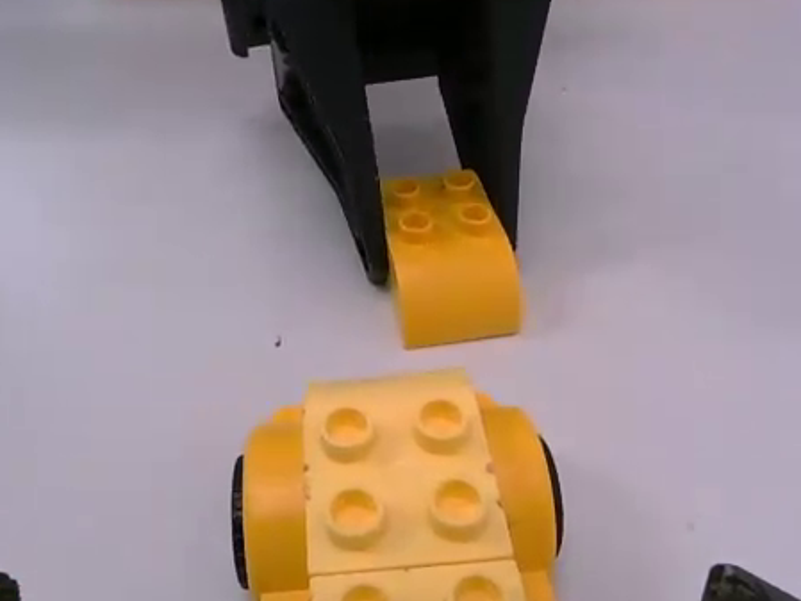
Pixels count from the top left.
Question: Which direction, right or left in the image, do you nudge the studded yellow block at <455, 286> to move it farther from the black wheel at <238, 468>?
A) left B) right
Answer: B

Question: Which side border of the image, right or left, has less space between it and the black wheel?
A) right B) left
Answer: B

